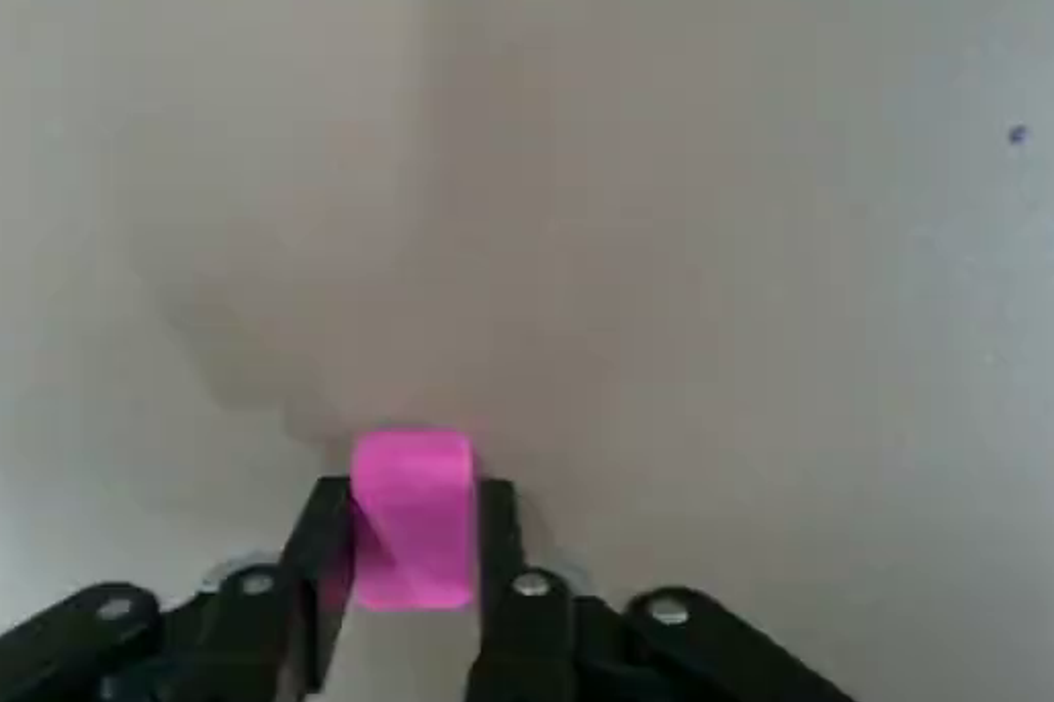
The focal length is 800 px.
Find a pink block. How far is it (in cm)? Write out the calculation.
Pixel: (412, 475)
Endpoints: (413, 430), (413, 608)
Apparent span = 608 - 430 = 178 px
Physical span ~ 3.4 cm
Distance from the camera = focal length * physical span / apparent span = 800 * 3.4 / 178 = 15.3 cm
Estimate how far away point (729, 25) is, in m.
0.15
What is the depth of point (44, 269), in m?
0.15
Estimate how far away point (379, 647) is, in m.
0.17
